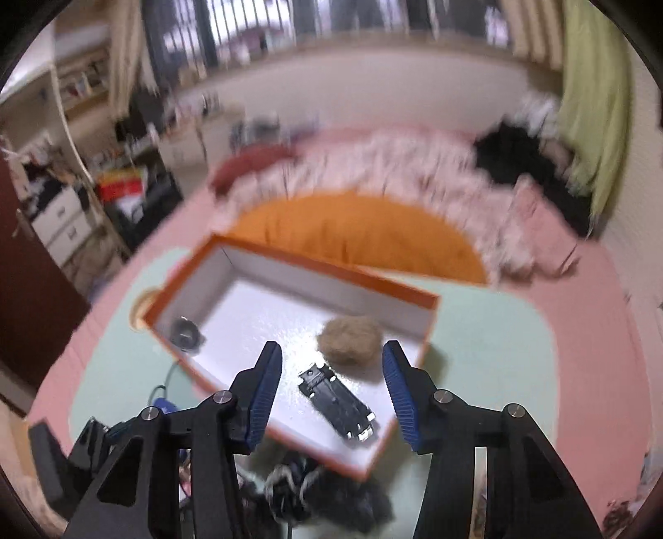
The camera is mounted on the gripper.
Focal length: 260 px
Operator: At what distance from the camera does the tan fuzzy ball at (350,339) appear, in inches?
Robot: Around 8.0 in.
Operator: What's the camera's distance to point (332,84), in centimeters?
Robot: Around 104.6 cm.
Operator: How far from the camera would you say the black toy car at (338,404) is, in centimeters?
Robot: Around 16.8 cm.
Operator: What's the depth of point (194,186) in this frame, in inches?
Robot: Around 51.0 in.
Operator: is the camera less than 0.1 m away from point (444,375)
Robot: No.
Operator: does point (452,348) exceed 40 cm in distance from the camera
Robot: No.
